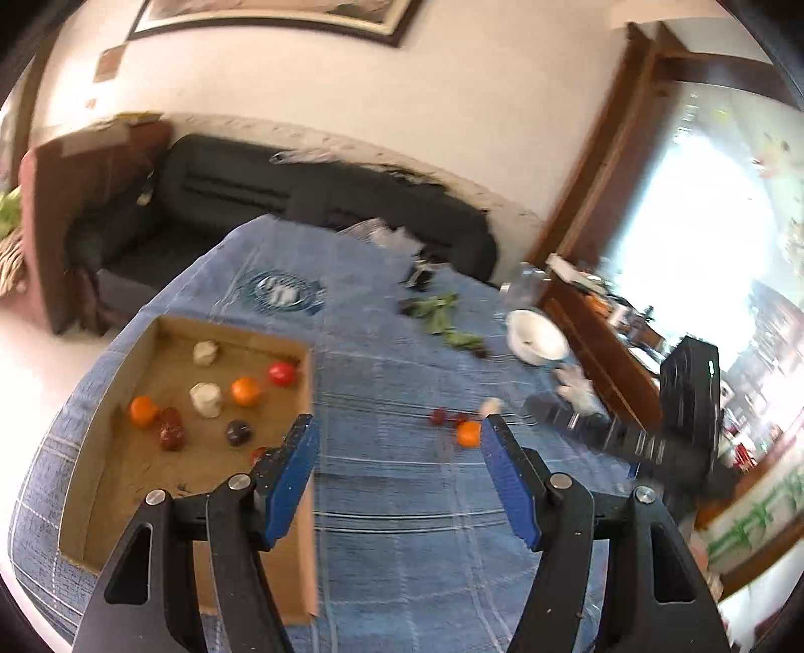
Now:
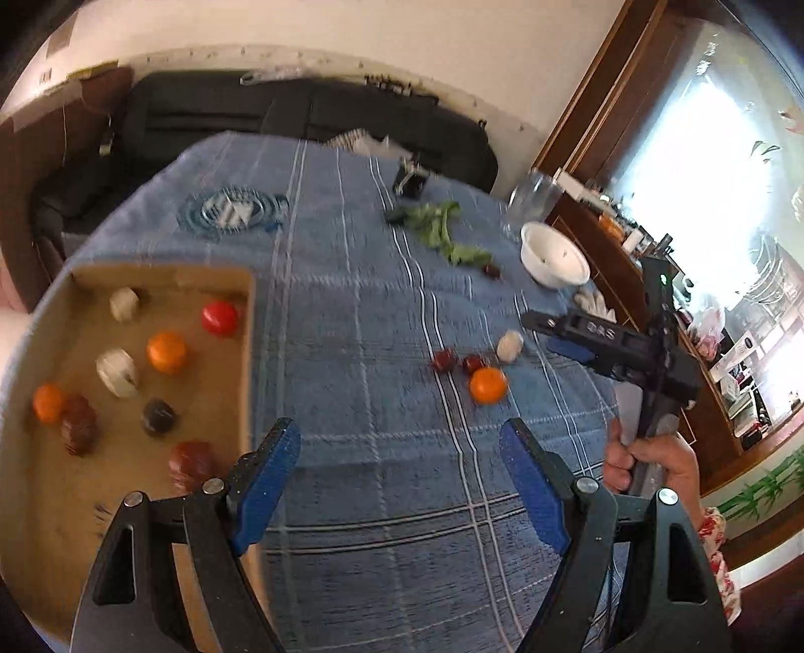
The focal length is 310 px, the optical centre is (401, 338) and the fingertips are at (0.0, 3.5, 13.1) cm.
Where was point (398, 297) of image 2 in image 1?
[408, 371]
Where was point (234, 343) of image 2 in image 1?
[290, 392]
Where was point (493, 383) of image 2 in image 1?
[476, 432]
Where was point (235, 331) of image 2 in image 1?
[291, 384]
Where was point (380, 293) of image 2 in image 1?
[394, 367]
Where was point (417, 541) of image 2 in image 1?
[415, 533]
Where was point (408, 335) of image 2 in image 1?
[414, 398]
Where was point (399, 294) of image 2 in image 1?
[408, 368]
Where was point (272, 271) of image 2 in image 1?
[316, 346]
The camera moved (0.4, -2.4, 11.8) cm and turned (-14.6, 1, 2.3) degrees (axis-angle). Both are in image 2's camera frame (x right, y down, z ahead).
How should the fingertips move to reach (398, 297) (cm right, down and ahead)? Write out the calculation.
Match in image 1: (408, 371)
Lens distortion: small
Corrected for the turn = (408, 371) rotated by (14.6, -1, -2.3) degrees = (402, 291)
Parallax in y = 291 - 297 = -6 px, too small to triangulate
Estimated depth ~ 32.4 cm
Right of the camera = (x - centre x) * depth / focal length = (398 - 401) * 32.4 / 310 = -0.3 cm
Down from the camera = (y - centre y) * depth / focal length = (297 - 338) * 32.4 / 310 = -4.3 cm
From the fingertips = (right, down, depth) - fingertips = (-0.3, -4.3, 32.4) - (0.0, 3.5, 13.1) = (-0.3, -7.8, 19.3) cm
Would closing now pinch that exact spot? no
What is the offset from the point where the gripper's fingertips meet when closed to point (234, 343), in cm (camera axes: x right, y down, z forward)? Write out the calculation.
Match in image 1: (290, 392)
Lens distortion: too large to triangulate
Estimated depth ~ 22.6 cm
Right of the camera ~ -13.5 cm
Down from the camera ~ 0.5 cm
From the fingertips = (right, down, depth) - fingertips = (-13.5, 0.5, 22.6) - (0.0, 3.5, 13.1) = (-13.5, -3.0, 9.5) cm
Would closing now pinch that exact spot? no
